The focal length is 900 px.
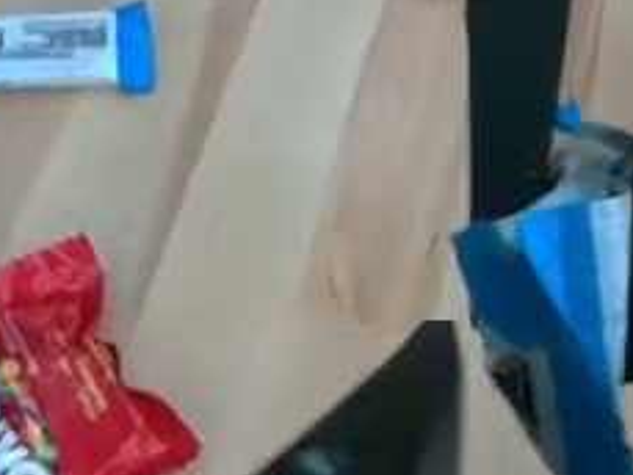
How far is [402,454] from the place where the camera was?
0.07m

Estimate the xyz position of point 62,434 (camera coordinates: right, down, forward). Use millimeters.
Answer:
(-64, 51, 252)

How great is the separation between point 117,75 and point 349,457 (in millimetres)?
269

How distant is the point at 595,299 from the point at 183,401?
0.20 meters

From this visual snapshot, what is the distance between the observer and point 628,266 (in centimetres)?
9.1

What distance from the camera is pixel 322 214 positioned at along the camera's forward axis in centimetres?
30.2

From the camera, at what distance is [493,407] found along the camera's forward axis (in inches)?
10.56

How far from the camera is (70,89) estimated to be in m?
0.33

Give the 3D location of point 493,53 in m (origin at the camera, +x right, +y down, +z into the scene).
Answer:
(0.019, -0.020, 0.095)

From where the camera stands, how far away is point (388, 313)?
28.4 cm

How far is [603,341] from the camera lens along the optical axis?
0.08 metres

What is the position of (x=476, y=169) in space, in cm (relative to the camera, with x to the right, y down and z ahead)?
(1.8, -0.7, 9.6)

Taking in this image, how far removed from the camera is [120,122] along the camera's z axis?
0.32 meters

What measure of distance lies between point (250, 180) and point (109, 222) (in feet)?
0.15

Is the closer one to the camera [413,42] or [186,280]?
[186,280]

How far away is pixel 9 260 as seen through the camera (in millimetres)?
293

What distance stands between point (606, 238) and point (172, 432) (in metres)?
0.19

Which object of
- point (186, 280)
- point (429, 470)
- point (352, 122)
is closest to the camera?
point (429, 470)

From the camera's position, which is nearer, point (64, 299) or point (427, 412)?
point (427, 412)

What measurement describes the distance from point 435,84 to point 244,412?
0.14m

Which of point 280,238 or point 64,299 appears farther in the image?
point 280,238

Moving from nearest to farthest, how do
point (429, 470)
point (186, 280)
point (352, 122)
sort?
point (429, 470)
point (186, 280)
point (352, 122)
